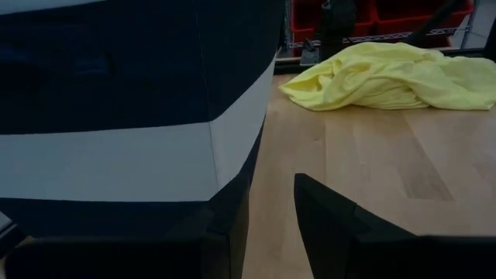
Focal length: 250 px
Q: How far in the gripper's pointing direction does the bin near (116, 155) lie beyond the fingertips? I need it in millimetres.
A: about 58 millimetres
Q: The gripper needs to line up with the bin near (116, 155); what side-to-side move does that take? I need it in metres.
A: left: 0.100 metres
